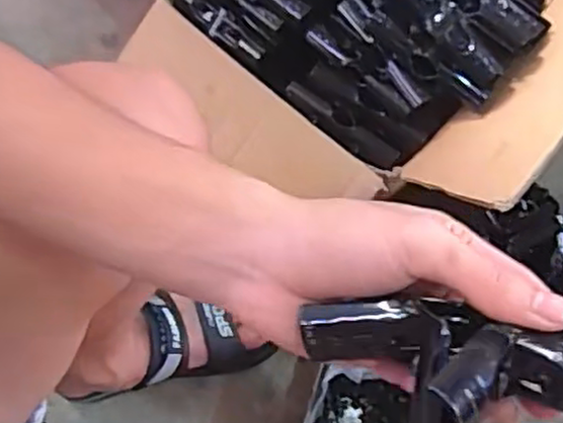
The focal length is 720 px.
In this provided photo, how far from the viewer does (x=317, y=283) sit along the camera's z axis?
29.7 centimetres

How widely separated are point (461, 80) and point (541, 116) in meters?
0.086

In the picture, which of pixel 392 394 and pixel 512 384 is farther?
pixel 392 394

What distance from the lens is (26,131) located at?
1.084 ft

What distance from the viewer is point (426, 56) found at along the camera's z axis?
666 millimetres

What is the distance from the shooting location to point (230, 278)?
1.016ft

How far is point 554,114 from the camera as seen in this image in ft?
1.982

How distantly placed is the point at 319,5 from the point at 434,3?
117mm

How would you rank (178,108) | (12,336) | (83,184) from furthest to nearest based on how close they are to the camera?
(12,336) > (178,108) > (83,184)

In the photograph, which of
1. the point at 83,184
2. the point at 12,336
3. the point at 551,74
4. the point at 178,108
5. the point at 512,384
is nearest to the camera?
the point at 512,384

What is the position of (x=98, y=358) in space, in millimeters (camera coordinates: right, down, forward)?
(-170, 138, 663)

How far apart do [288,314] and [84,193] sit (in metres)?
0.106

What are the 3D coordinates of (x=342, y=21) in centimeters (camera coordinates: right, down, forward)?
(5.9, -18.3, 70.0)

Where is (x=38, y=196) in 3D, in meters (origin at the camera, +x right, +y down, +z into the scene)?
(-0.110, -0.006, 0.327)

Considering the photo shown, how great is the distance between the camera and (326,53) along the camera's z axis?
705 millimetres

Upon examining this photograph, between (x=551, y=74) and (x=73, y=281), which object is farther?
(x=551, y=74)

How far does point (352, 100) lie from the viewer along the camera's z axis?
712 mm

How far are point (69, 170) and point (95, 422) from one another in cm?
53.1

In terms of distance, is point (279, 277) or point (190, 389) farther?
point (190, 389)

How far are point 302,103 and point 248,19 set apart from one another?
100 mm

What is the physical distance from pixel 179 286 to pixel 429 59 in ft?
1.393

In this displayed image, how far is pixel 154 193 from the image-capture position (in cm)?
31.4

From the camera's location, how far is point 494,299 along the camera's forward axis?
272 millimetres
